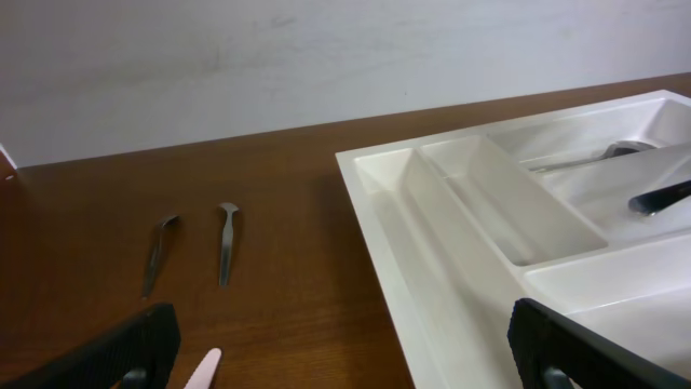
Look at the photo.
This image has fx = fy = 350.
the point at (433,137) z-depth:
0.414 m
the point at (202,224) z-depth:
0.410 m
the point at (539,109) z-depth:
0.563 m
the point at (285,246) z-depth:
0.363 m
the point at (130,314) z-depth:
0.310 m
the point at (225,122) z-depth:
0.585 m
